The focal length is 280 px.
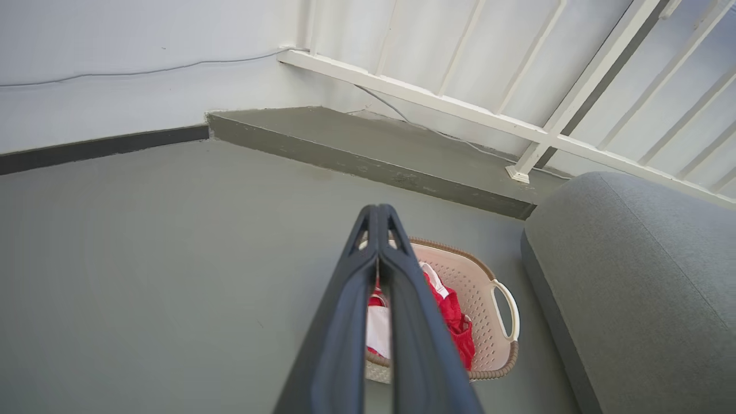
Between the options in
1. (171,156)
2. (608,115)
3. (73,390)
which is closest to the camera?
(73,390)

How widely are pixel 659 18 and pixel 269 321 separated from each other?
1.22m

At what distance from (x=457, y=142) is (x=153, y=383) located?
1.08 m

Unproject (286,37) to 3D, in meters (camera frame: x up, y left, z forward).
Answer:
(0.436, 0.222, 0.753)

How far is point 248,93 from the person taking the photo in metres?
0.80

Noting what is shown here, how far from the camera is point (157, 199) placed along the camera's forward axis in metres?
0.61

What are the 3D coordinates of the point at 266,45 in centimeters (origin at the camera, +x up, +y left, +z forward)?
(40.4, 26.8, 73.5)

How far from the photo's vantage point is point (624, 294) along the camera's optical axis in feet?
1.45

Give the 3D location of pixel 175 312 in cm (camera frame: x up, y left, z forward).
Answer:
(-19.5, 32.4, 45.9)

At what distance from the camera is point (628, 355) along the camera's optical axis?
406 mm

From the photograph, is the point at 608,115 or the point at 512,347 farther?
the point at 608,115

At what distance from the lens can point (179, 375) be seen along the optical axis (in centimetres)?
39.9

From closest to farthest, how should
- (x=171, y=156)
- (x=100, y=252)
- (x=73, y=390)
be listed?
1. (x=73, y=390)
2. (x=100, y=252)
3. (x=171, y=156)

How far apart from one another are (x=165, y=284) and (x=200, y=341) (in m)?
0.13

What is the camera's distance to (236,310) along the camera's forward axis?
49.0cm

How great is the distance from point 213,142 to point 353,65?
1.606 feet

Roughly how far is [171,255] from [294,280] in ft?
0.79

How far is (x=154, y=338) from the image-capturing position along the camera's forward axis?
1.388 ft

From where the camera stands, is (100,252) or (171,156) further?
(171,156)

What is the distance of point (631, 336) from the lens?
0.41 metres

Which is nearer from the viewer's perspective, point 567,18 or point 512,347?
point 512,347

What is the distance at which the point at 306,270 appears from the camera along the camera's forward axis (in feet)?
1.92

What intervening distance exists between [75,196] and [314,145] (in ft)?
1.79
